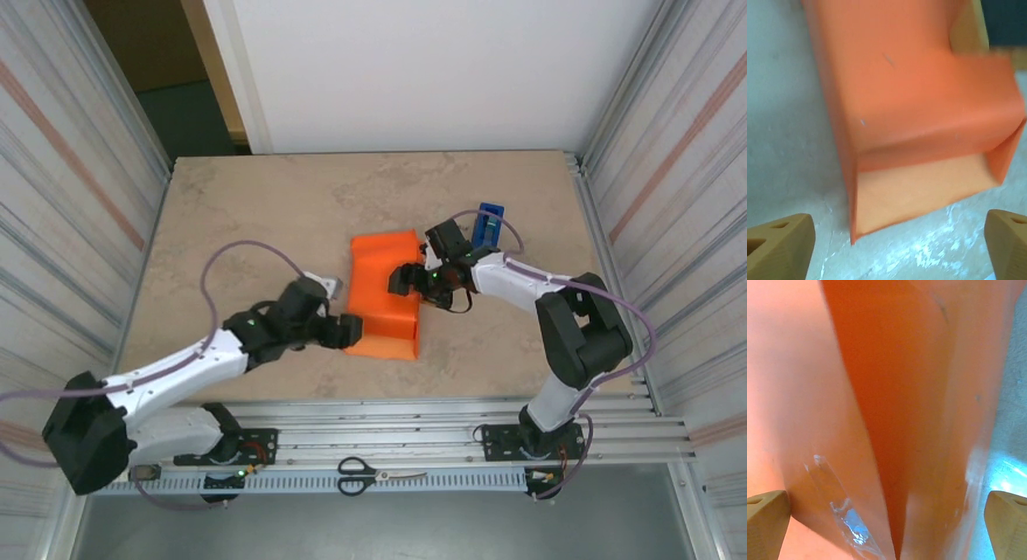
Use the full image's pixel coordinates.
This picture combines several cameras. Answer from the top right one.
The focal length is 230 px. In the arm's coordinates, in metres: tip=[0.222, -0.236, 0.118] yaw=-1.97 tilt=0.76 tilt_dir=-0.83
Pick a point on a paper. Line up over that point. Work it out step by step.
Paper: pixel (921, 99)
Where the gripper would land: (858, 208)
Error right in the picture ~ 0.029 m
Error up in the picture ~ 0.070 m
Picture right, in the arm's axes = (cos(yaw), sin(yaw)) = (cos(-1.97), sin(-1.97)) = (-0.389, -0.921)
Picture up, in the arm's axes = (-sin(yaw), cos(yaw)) = (0.921, -0.389)
Move = error right * picture right + error up * picture up = 0.029 * (-0.389, -0.921) + 0.070 * (0.921, -0.389) = (0.053, -0.054) m
Target = tip + move = (0.222, -0.236) + (0.053, -0.054) = (0.275, -0.290) m
Distance to move = sqrt(0.053**2 + (-0.054)**2) = 0.076 m
Lined up already (within 0.02 m)? 0.076 >= 0.02, so no
